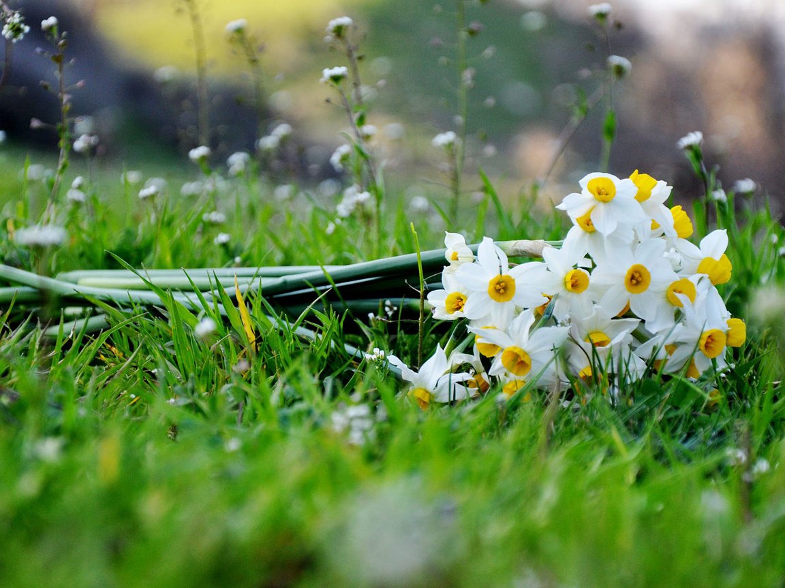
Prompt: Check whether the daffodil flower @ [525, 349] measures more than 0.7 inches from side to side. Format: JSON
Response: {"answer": true}

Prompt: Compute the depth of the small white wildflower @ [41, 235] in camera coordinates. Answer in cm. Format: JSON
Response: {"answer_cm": 36.6}

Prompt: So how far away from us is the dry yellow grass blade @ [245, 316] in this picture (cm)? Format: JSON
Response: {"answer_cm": 44.5}

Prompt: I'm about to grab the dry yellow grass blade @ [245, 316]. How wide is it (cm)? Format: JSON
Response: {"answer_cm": 0.4}

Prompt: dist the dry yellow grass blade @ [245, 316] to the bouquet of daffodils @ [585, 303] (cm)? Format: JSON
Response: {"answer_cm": 13.4}

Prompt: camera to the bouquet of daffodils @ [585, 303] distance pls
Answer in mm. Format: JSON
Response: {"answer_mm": 423}

